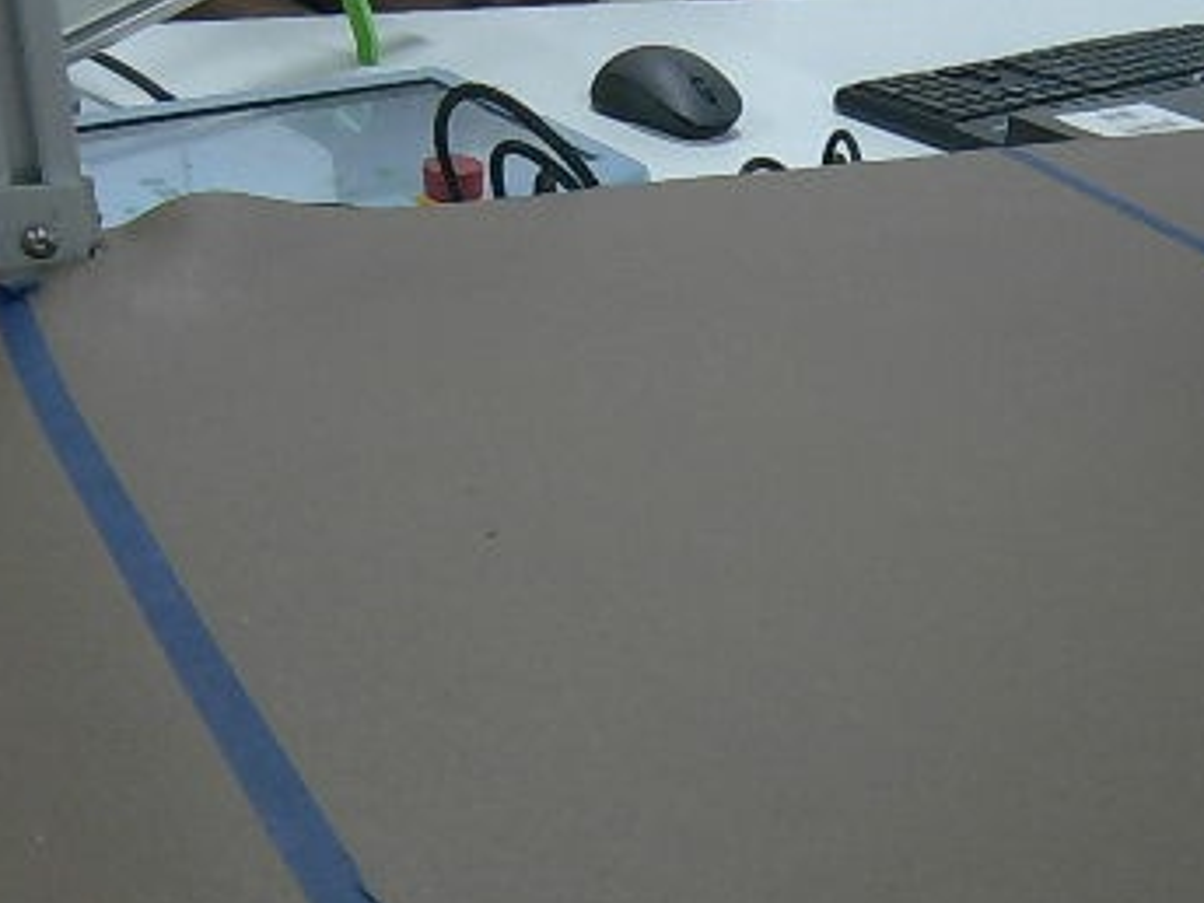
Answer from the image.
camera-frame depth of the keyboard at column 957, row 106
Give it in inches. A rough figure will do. 41 inches
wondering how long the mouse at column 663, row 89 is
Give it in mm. 89 millimetres
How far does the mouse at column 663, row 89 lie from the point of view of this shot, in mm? 989 millimetres
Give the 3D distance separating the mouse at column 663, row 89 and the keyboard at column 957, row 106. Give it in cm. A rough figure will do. 19 centimetres
